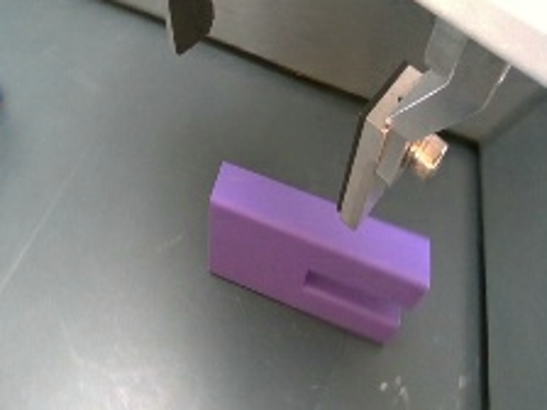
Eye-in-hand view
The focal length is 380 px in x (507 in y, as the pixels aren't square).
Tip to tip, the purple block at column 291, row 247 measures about 98 millimetres.
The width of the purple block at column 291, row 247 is 52 millimetres.
